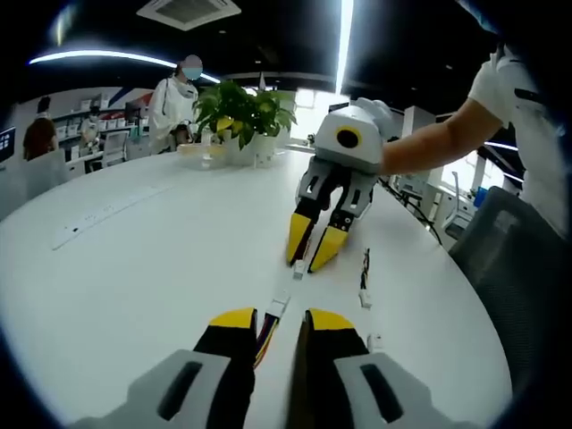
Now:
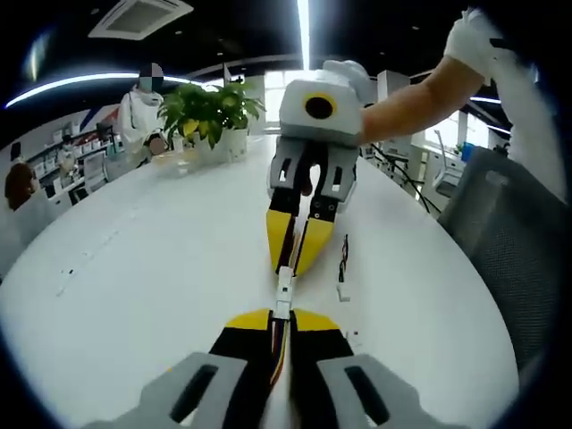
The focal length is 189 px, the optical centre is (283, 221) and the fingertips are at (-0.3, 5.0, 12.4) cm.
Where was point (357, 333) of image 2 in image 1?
[379, 337]
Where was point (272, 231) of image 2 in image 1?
[293, 229]
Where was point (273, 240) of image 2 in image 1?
[292, 237]
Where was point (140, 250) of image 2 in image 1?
[154, 226]
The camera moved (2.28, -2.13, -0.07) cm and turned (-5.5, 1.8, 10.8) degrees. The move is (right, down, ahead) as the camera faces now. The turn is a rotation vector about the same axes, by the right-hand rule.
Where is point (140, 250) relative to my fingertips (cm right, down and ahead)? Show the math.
Match in image 1: (154, 226)
Lens distortion: too large to triangulate
Estimated depth ≈ 20.6 cm
Right of the camera ≈ -19.9 cm
Down from the camera ≈ 4.0 cm
From the fingertips = (right, down, depth) − fingertips = (-19.9, 4.0, 20.6) − (-0.3, 5.0, 12.4) = (-19.6, -1.0, 8.2) cm
If I closed now, would that point be between the fingertips? no
